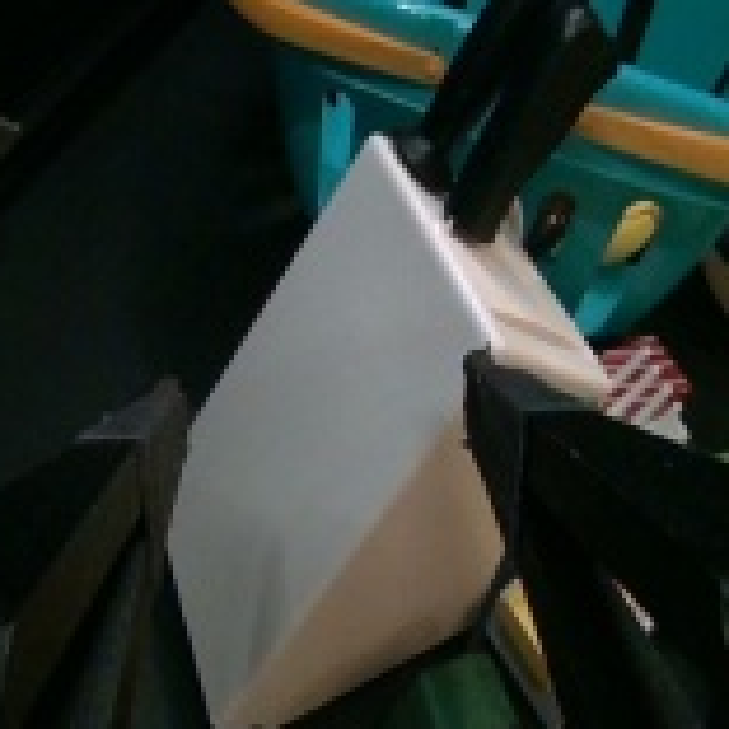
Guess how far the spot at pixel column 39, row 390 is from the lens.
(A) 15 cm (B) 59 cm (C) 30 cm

C

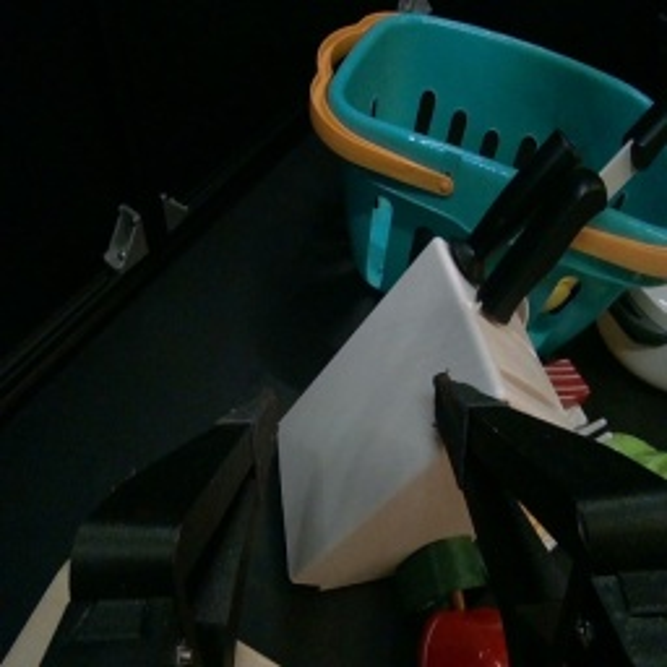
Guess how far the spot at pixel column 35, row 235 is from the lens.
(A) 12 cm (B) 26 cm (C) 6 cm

B

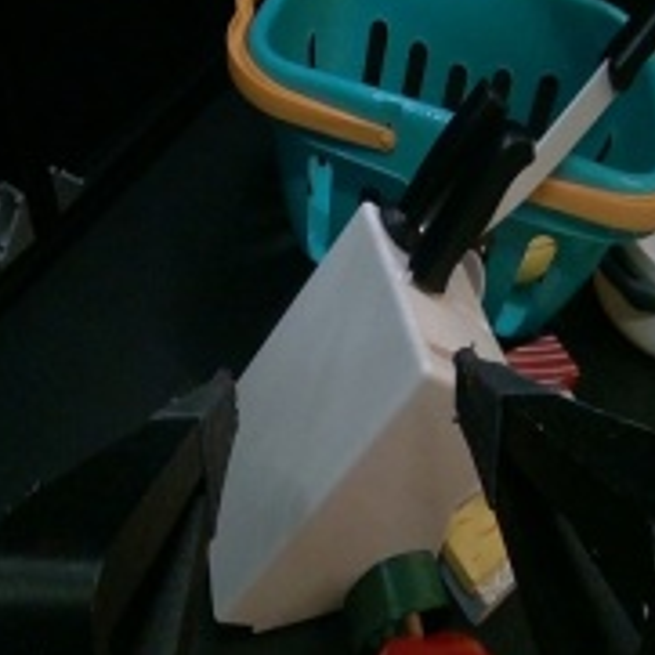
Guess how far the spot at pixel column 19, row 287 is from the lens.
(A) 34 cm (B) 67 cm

A

